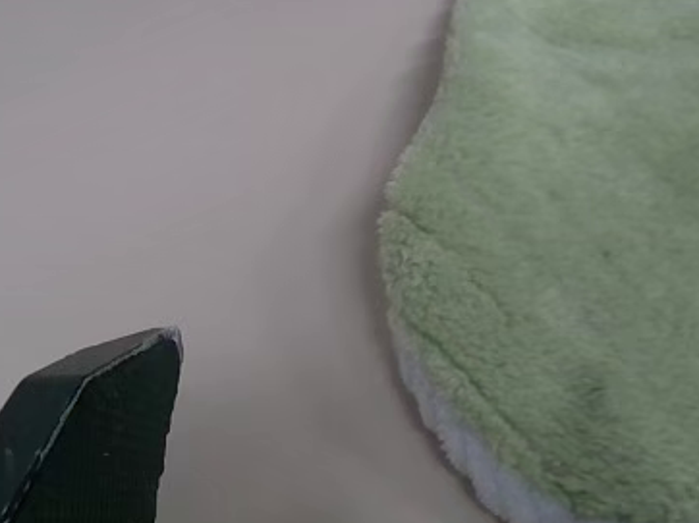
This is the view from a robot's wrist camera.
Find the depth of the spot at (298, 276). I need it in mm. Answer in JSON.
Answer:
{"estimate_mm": 168}
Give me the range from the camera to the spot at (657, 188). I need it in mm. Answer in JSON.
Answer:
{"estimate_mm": 168}
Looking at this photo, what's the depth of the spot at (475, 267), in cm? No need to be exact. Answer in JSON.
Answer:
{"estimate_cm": 16}
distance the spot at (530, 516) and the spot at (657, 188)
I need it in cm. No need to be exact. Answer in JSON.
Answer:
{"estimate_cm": 8}
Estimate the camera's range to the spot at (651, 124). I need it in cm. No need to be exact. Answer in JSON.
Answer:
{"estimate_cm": 18}
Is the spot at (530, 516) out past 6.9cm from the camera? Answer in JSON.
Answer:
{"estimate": true}
